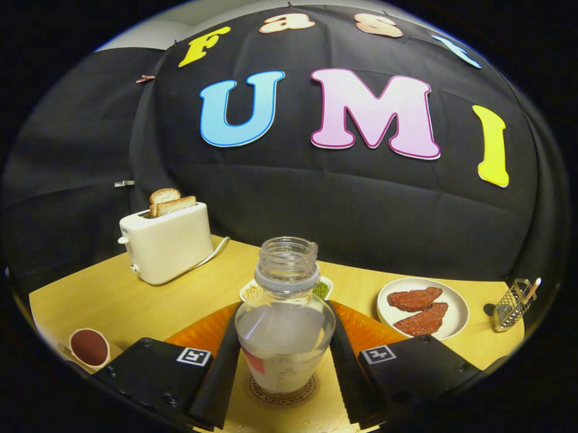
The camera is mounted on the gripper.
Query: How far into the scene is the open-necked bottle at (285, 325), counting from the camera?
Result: 90 mm
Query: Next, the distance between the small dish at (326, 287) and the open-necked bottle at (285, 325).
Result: 299 mm
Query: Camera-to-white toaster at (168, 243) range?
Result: 385 mm
